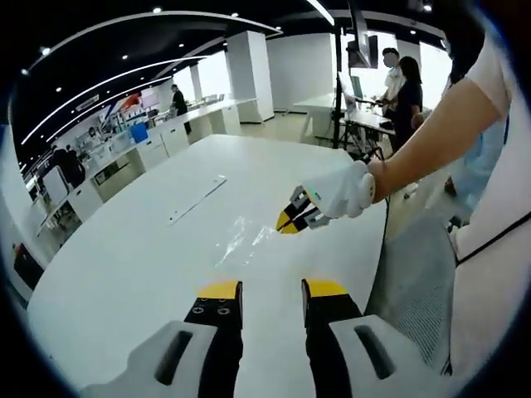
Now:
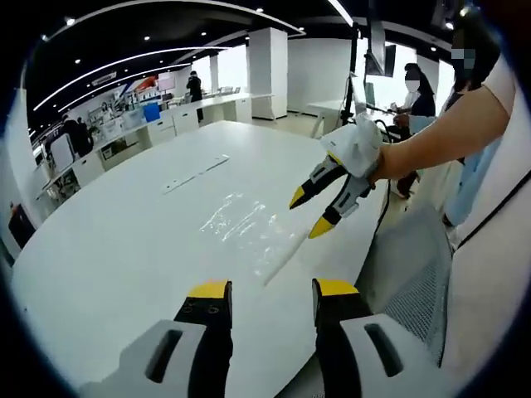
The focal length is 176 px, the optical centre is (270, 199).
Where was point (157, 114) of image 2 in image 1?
[144, 133]
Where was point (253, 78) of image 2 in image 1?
[236, 83]
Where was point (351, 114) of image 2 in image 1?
[342, 114]
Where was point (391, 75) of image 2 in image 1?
[376, 67]
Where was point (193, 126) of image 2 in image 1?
[183, 142]
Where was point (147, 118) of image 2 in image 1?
[135, 139]
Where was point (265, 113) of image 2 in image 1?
[252, 117]
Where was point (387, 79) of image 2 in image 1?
[373, 70]
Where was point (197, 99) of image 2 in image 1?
[182, 112]
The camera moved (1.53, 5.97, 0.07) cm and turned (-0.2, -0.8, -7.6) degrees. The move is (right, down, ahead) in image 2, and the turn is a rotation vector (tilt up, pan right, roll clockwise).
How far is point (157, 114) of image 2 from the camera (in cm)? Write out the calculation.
Same point in image 1: (144, 133)
Lens distortion: too large to triangulate
Depth by eye ≈ 185.9 cm
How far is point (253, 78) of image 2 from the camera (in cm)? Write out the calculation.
Same point in image 1: (236, 83)
Lens distortion: too large to triangulate
Depth by eye ≈ 357.8 cm
